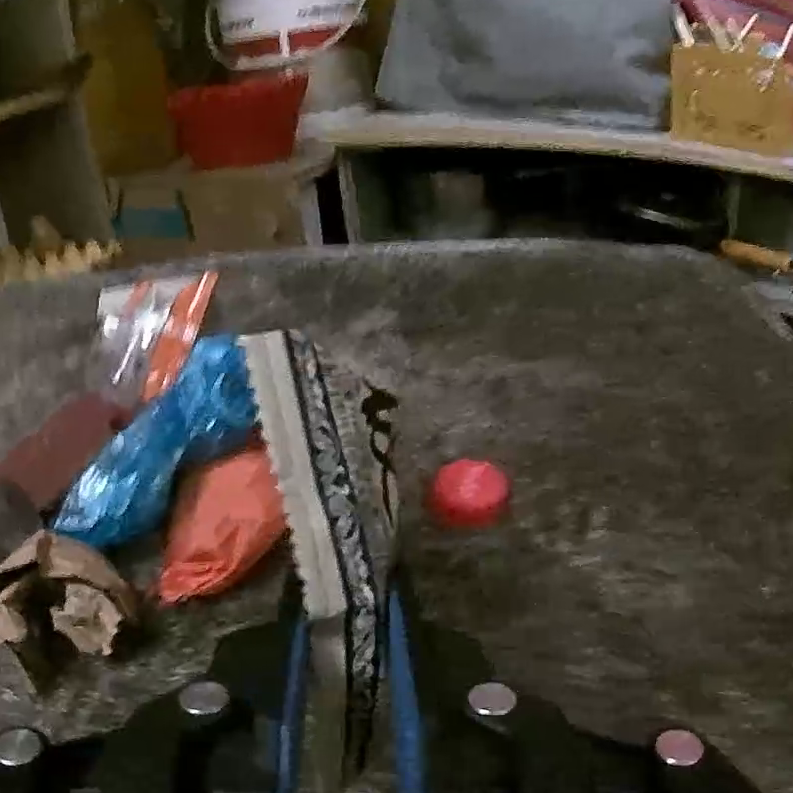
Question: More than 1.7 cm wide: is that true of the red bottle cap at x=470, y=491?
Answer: Yes

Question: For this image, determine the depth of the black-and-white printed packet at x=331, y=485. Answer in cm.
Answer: Approx. 11.4 cm

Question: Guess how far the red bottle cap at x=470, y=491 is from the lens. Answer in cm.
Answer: Approx. 24.0 cm

